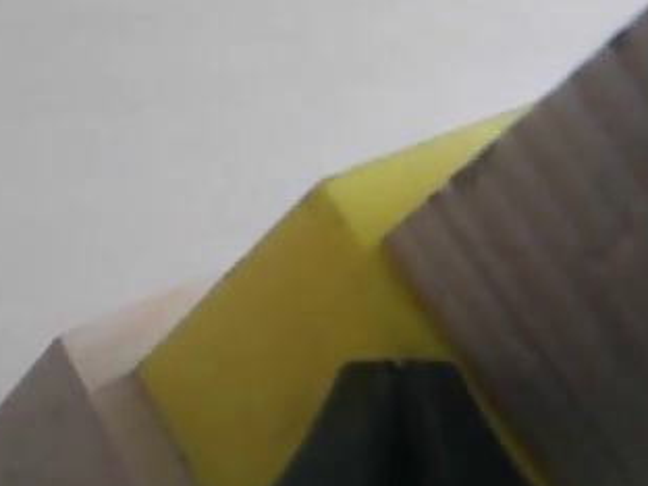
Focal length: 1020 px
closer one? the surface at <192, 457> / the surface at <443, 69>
surface at <192, 457>
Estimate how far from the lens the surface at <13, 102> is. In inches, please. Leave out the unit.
11.1
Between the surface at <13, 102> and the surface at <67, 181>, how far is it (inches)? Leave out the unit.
1.0
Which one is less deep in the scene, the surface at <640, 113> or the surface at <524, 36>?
surface at <640, 113>
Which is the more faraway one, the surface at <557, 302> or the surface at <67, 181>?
surface at <67, 181>
